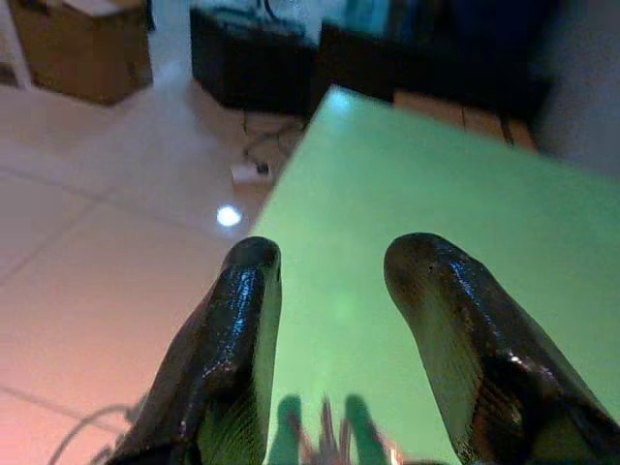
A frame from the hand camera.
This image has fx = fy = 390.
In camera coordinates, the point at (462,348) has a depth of 2.6 in.
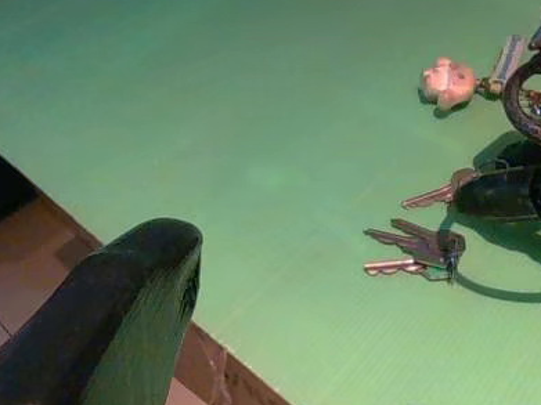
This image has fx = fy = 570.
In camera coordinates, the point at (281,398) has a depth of 10.0 in.
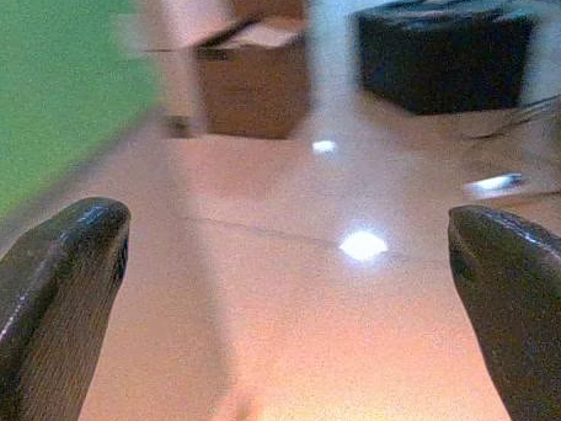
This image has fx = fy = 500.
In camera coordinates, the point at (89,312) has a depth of 3.1 in.
